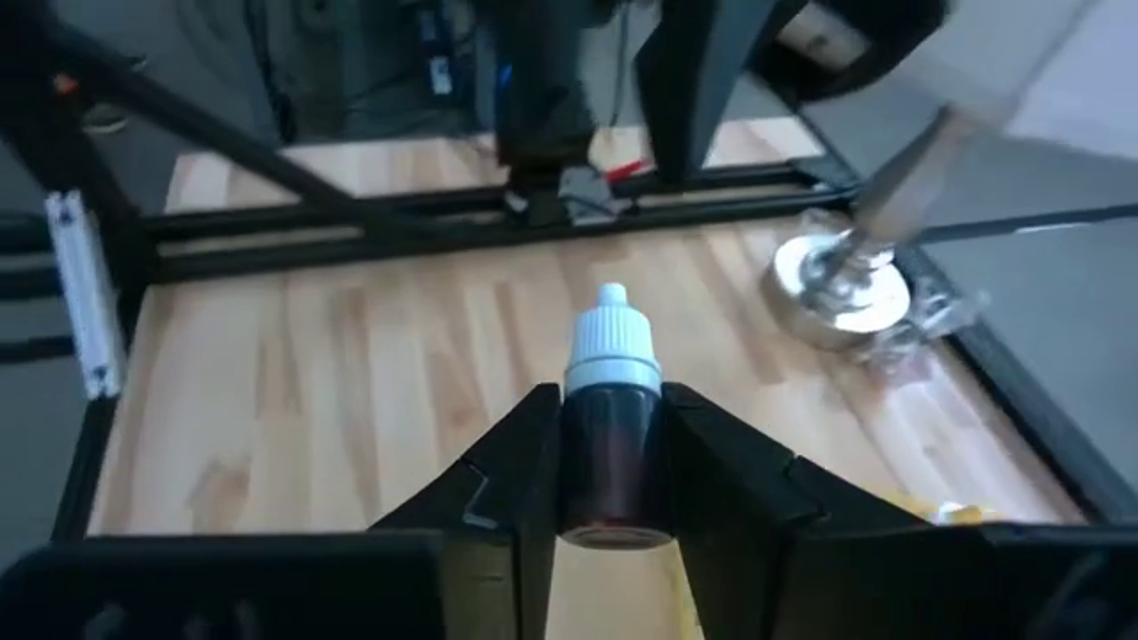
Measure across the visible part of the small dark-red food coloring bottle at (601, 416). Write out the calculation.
Real size ≈ 1.6 cm
Edges: (562, 416), (657, 416)
Size in pixels = 657 - 562 = 95 px
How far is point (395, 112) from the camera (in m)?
1.77
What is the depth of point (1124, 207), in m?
2.25
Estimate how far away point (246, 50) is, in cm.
136.4
